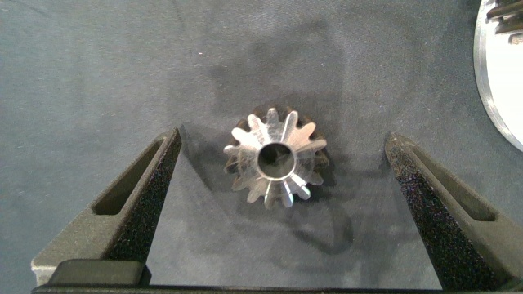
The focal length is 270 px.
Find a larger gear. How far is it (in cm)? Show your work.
Position in the image: (274, 147)
Edges: (230, 159), (324, 155)
Span in pixels = √((324 − 230)² + (159 − 155)²) = 94 px
Physical span ≈ 3.9 cm
Distance from the camera = focal length × physical span ÷ span in pixels = 270 × 3.9 ÷ 94 = 11.2 cm
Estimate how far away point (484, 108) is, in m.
0.125
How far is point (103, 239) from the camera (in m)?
0.068
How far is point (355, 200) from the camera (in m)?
0.138
